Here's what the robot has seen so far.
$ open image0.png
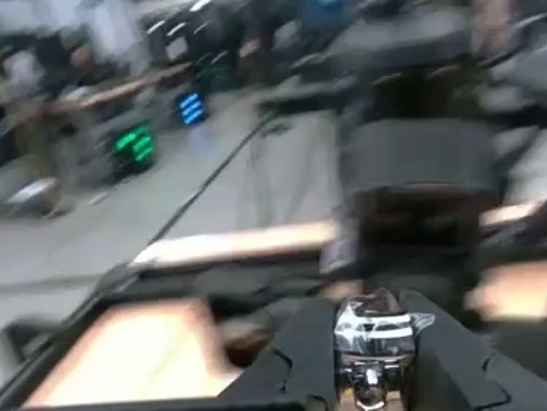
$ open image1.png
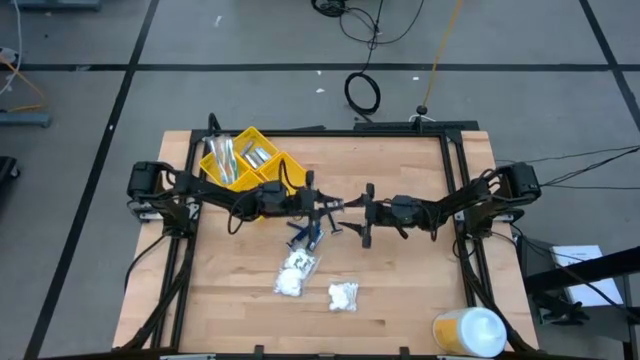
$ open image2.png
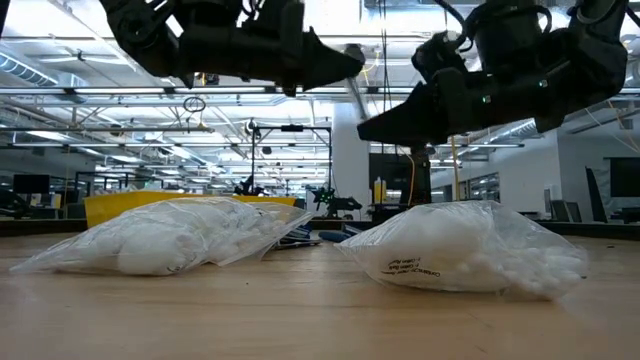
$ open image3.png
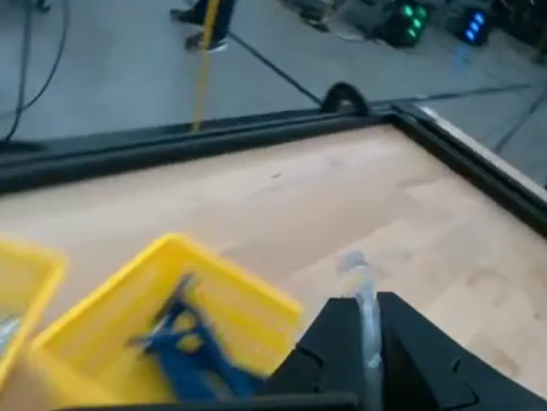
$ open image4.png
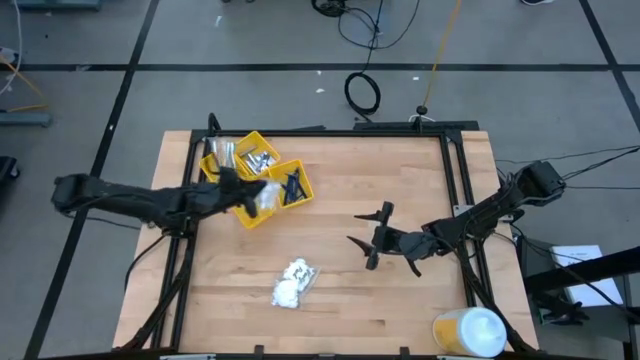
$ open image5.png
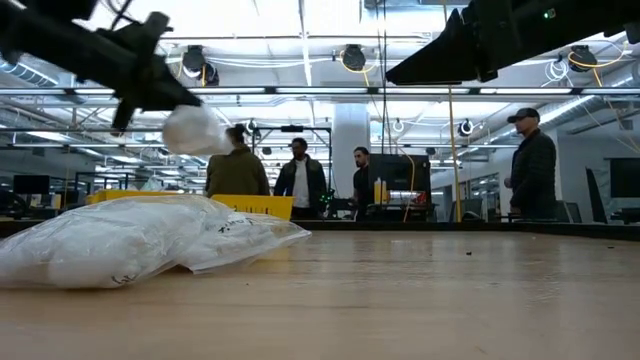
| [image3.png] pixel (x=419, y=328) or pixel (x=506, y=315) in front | pixel (x=419, y=328) |
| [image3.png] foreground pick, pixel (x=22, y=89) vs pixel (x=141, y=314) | pixel (x=141, y=314) |
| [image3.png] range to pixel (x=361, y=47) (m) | 4.2 |
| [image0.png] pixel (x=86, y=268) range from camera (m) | 2.9 |
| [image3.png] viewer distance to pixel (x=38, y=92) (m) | 2.0 |
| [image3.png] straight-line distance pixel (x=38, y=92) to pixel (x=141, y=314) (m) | 2.0 |
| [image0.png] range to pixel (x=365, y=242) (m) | 0.2 |
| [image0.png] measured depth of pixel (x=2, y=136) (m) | 4.5 |
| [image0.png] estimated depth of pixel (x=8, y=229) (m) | 4.0 |
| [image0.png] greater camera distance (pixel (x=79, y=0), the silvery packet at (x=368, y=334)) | pixel (x=79, y=0) |
